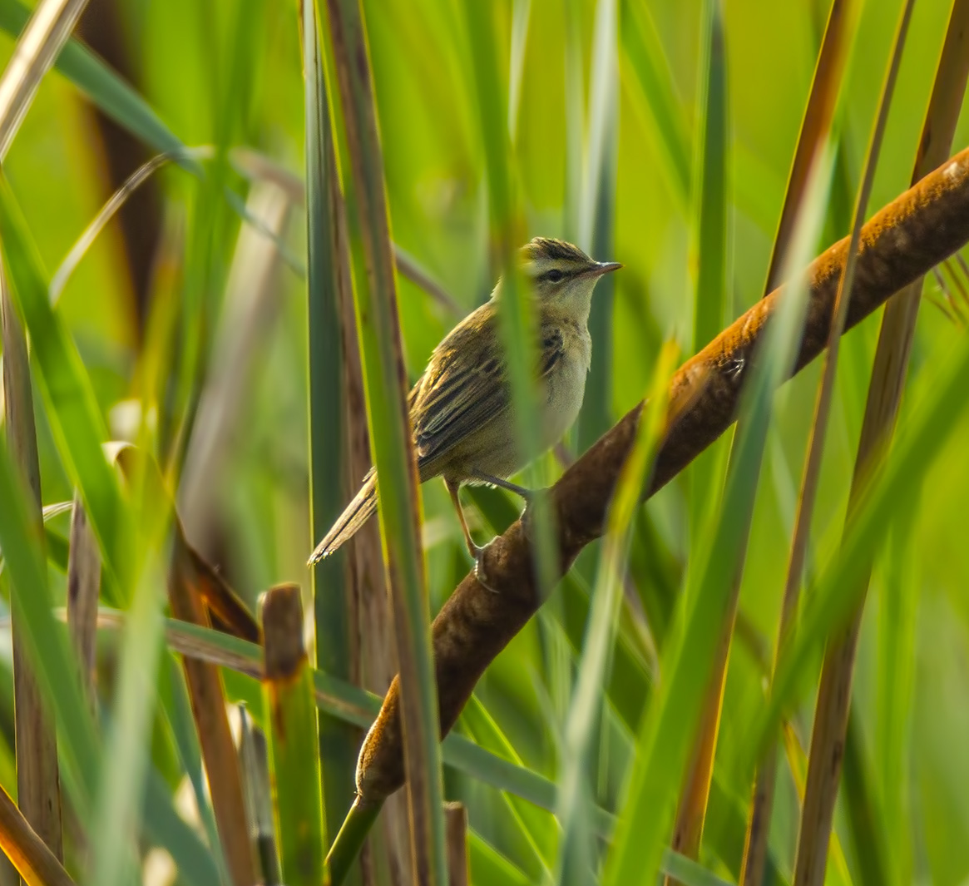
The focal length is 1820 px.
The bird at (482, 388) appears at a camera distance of 20.7 in.
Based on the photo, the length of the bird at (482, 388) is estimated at 4.7 in.
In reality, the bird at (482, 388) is 1.8 in wide.
